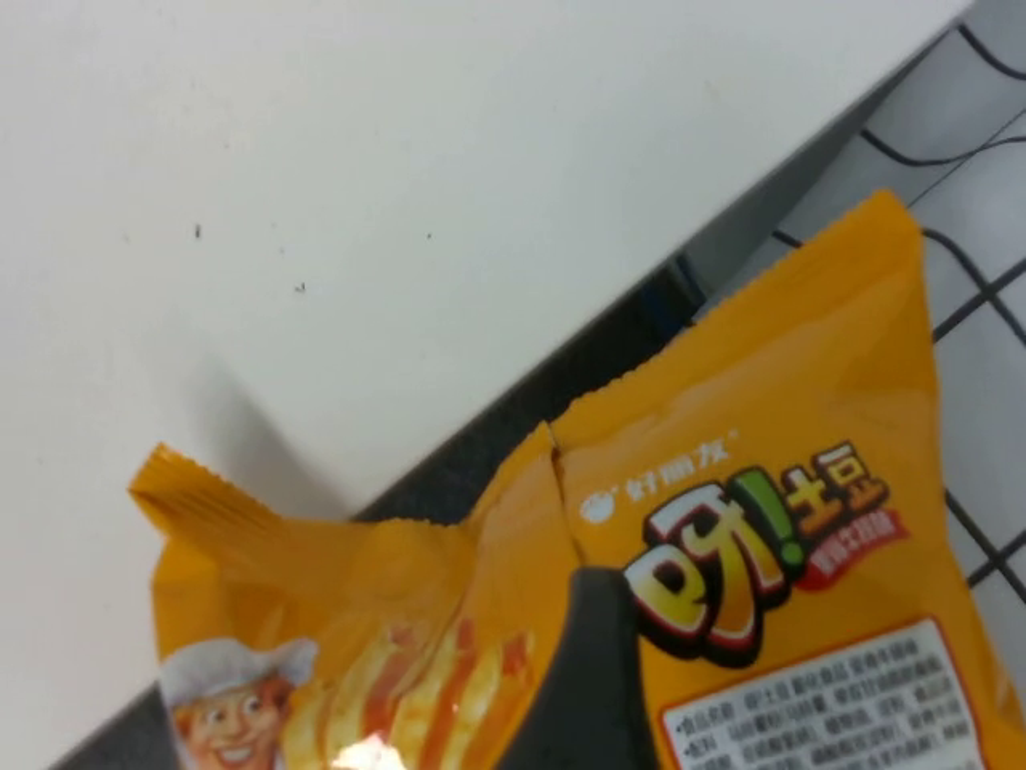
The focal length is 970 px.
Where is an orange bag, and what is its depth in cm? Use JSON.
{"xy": [702, 576], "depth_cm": 15.5}
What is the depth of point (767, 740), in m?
0.146
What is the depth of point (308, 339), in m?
0.229
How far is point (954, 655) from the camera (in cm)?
15.0
